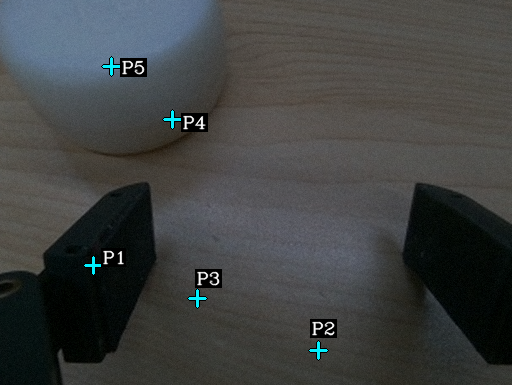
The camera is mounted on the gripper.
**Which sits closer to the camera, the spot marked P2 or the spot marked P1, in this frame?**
spot marked P1

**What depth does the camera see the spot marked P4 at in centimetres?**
10.7

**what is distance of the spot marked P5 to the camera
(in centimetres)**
9.1

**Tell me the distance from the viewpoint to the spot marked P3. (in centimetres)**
9.9

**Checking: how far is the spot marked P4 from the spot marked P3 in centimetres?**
5.1

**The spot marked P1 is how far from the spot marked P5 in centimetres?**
5.3

